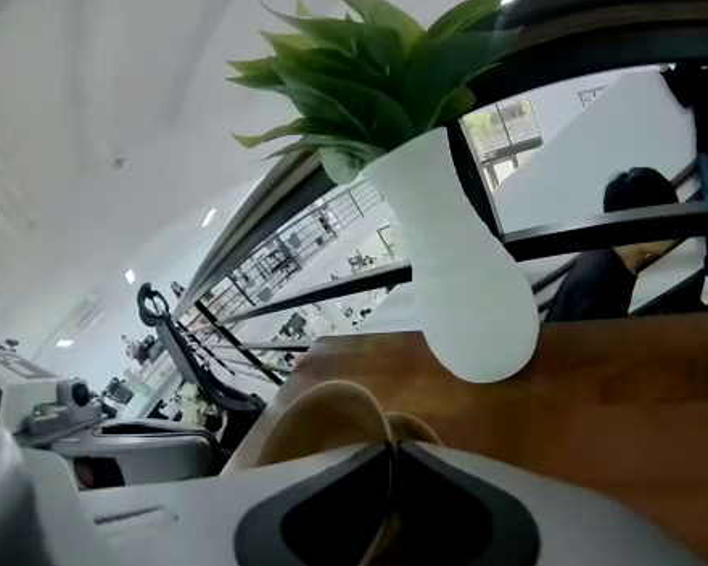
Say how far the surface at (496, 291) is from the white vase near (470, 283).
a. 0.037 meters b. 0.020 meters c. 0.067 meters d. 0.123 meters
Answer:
b. 0.020 meters
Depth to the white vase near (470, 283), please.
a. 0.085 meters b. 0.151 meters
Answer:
b. 0.151 meters
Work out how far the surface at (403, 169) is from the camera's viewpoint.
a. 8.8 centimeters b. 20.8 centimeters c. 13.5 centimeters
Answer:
c. 13.5 centimeters
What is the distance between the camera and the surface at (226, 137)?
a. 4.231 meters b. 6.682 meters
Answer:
a. 4.231 meters
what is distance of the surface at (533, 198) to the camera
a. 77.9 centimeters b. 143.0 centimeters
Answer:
b. 143.0 centimeters
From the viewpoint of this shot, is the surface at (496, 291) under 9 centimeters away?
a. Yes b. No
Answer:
b. No
